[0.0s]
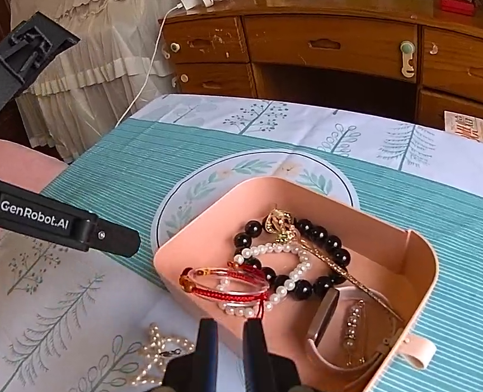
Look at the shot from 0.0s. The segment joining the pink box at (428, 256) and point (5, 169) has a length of 1119 millimetres.
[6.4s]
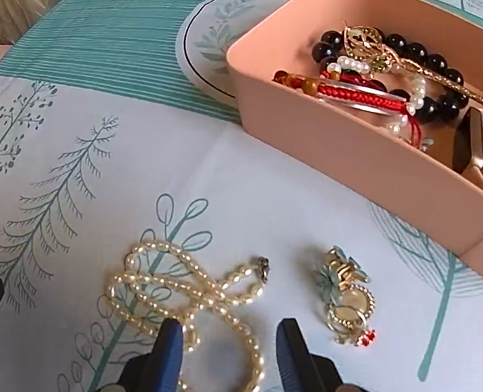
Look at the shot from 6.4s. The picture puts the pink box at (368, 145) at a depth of 129 millimetres.
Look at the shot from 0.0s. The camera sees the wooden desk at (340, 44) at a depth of 792 millimetres.
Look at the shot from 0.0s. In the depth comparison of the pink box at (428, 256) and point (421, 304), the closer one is point (421, 304).
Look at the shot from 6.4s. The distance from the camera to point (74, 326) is 145 millimetres.
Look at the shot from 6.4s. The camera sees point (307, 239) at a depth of 152 millimetres.
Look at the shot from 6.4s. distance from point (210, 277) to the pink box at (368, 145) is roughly 88 millimetres
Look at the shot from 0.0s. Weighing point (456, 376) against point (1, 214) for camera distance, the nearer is point (1, 214).
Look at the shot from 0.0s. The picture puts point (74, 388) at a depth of 215 millimetres.
